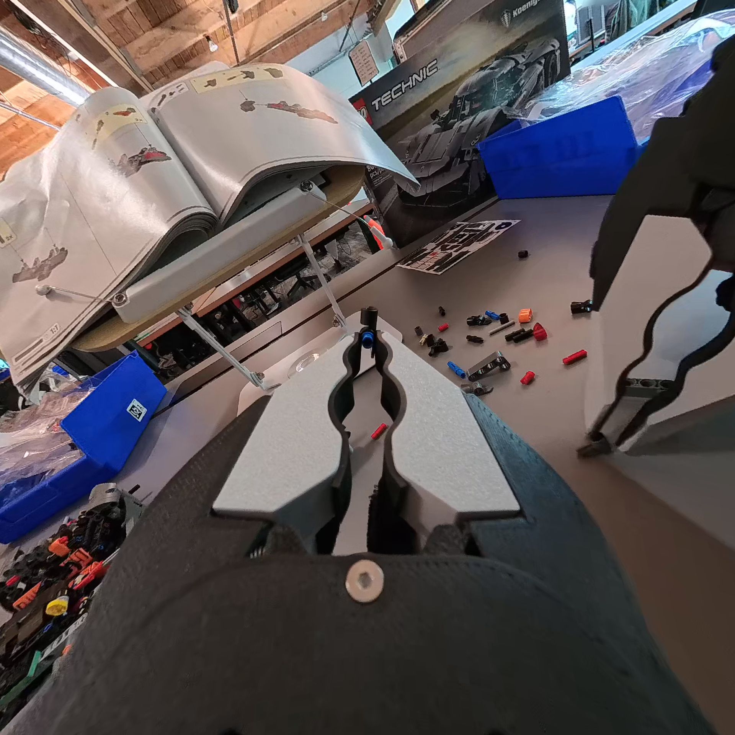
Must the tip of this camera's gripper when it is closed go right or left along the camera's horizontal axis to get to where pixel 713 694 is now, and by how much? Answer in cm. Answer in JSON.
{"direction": "right", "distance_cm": 10.5}

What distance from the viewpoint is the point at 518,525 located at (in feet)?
0.200

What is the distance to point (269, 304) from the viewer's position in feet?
14.797

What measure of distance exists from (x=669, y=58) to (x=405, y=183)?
36.0 cm

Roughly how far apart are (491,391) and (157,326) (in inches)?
77.27

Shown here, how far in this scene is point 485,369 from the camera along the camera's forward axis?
0.785 ft

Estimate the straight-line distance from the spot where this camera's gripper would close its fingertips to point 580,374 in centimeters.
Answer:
15.1

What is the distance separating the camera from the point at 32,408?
53.8cm

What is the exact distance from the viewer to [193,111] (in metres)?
0.302

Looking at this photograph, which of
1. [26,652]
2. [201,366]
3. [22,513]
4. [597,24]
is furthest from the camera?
[597,24]

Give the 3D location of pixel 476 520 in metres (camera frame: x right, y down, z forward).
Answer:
(0.022, 0.031, 0.062)

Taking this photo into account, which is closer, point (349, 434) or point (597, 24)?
point (349, 434)

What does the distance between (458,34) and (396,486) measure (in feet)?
2.313

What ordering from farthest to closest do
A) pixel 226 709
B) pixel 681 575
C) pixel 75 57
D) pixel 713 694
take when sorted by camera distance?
pixel 75 57 → pixel 681 575 → pixel 713 694 → pixel 226 709

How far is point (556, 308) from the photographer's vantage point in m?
0.265

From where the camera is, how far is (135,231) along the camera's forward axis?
0.854 feet

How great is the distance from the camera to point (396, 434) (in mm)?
81

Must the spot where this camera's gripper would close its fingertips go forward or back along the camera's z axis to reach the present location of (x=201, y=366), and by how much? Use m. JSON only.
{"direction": "forward", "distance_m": 0.538}

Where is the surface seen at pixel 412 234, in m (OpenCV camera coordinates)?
(0.093, -0.274, 0.636)

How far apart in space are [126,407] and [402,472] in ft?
2.017

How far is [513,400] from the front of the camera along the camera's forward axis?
0.212m

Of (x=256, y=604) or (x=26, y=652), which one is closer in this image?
(x=256, y=604)

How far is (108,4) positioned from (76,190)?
4853mm

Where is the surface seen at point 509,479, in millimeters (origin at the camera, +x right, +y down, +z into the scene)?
(32, 25, 69)

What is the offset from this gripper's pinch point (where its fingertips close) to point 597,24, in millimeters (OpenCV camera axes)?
(2491, -3693, 3185)

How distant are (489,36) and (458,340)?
547 millimetres

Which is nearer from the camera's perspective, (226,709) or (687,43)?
(226,709)
